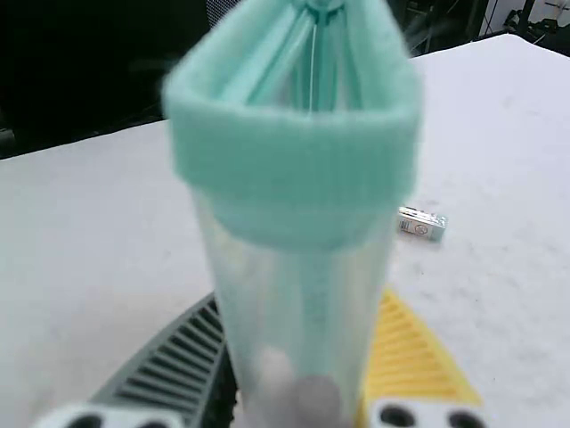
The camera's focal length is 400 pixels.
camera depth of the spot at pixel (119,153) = 0.413 meters.
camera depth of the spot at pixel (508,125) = 0.458 meters.
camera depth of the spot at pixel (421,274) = 0.300 meters.
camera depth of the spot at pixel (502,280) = 0.293 meters.
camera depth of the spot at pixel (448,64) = 0.589 meters.
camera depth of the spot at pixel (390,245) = 0.309 meters.
